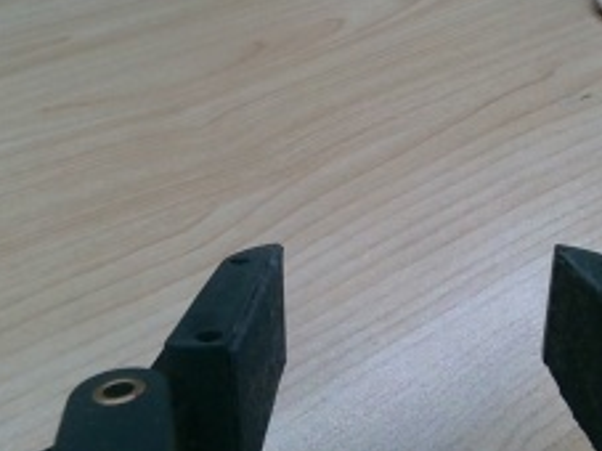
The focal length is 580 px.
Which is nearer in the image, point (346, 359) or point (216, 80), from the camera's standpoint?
point (346, 359)

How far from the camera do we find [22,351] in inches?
6.46

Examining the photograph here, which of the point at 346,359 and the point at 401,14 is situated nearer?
the point at 346,359

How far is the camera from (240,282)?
0.088 metres

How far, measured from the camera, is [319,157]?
212 millimetres

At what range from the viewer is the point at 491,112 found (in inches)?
8.82

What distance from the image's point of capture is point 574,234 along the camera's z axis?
17.5 centimetres

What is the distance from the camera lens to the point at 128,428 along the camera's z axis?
6.1cm

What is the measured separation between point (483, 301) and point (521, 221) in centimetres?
3.6

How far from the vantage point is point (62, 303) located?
17.5 centimetres

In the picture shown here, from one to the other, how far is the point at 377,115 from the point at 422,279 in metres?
0.085

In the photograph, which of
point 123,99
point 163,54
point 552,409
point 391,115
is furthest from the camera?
point 163,54

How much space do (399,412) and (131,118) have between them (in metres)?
0.162

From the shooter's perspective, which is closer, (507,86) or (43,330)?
(43,330)

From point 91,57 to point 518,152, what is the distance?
194mm

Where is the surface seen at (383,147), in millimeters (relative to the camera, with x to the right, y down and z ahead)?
(31, -29, 214)

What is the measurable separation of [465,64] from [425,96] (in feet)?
0.103

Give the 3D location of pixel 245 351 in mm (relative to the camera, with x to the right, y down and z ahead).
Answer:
(-7, 16, 75)

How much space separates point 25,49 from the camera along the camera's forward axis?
11.21 inches

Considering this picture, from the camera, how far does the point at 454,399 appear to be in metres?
0.140

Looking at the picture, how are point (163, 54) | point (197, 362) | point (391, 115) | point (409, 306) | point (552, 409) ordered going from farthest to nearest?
1. point (163, 54)
2. point (391, 115)
3. point (409, 306)
4. point (552, 409)
5. point (197, 362)

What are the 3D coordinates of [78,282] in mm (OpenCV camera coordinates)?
(-66, 17, 180)

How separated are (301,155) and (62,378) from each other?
4.24 inches
